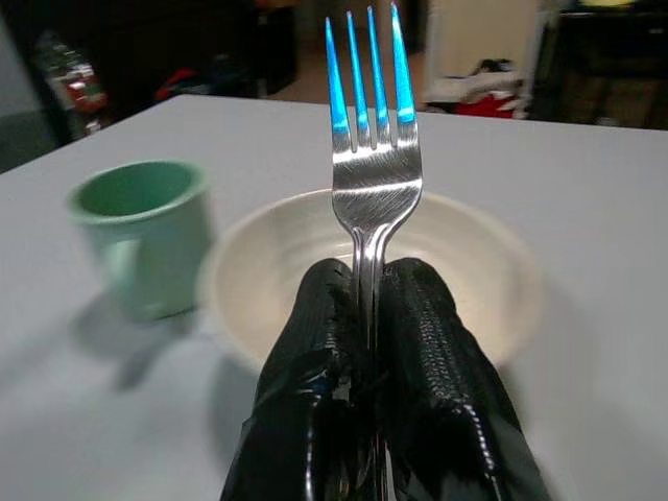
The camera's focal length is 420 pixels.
Question: Point to the fork.
Answer: x=370, y=145

